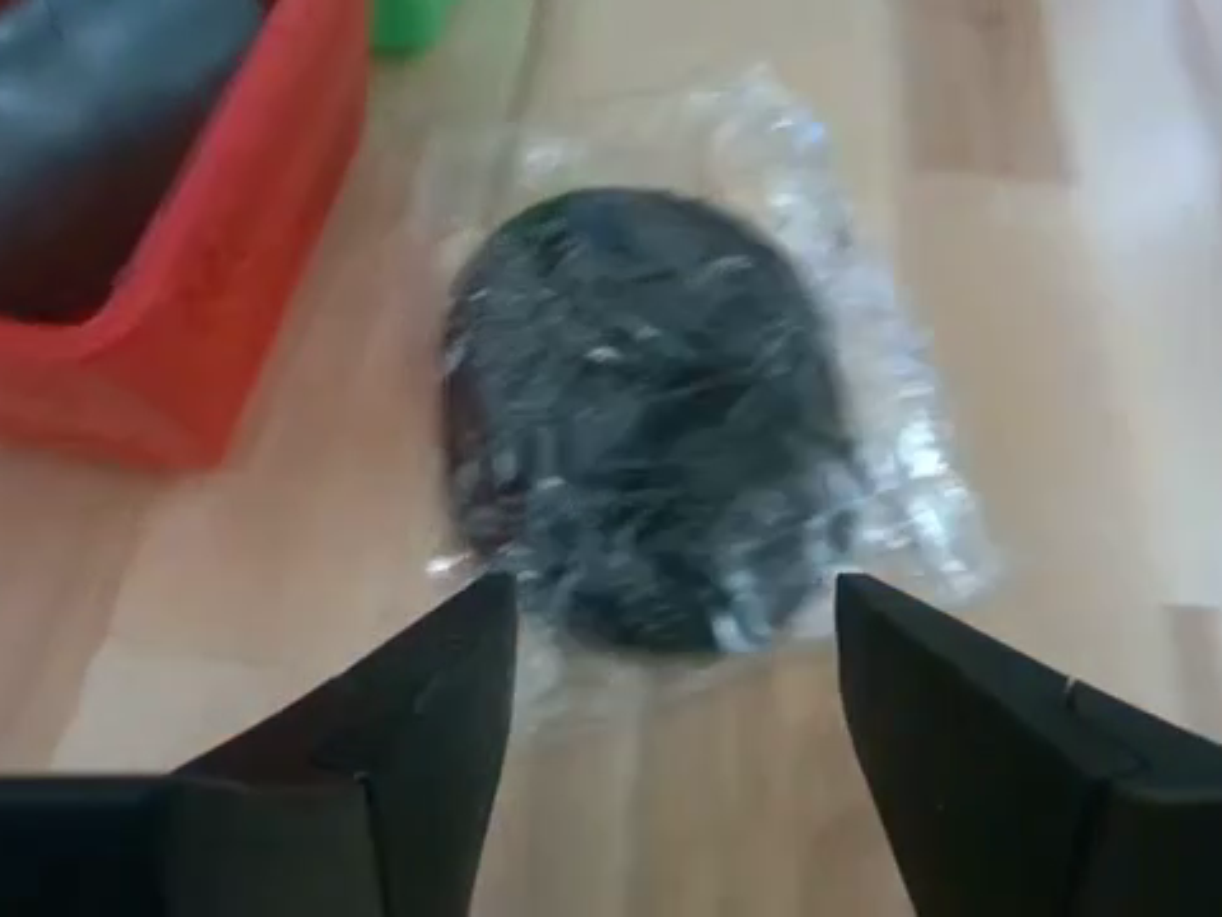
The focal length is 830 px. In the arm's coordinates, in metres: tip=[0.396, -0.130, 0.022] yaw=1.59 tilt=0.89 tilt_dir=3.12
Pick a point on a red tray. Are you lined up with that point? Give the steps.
Red tray: pixel (118, 385)
Going straight down, the gripper lands at: (667, 673)
Gap right in the picture ≈ -0.075 m
Gap up in the picture ≈ 0.022 m
Picture right, in the arm's axes = (cos(yaw), sin(yaw)) = (cos(1.59), sin(1.59)) = (-0.019, 1.000)
Picture up, in the arm's axes = (-sin(yaw), cos(yaw)) = (-1.000, -0.019)
Move = gap right × picture right + gap up × picture up = -0.075 × (-0.019, 1.000) + 0.022 × (-1.000, -0.019) = (-0.021, -0.075) m
Goal = tip + move = (0.396, -0.130) + (-0.021, -0.075) = (0.375, -0.205) m
Distance to move = √((-0.021)² + (-0.075)²) = 0.078 m
Lined up (within 0.02 m)? 0.078 ≥ 0.02, so no
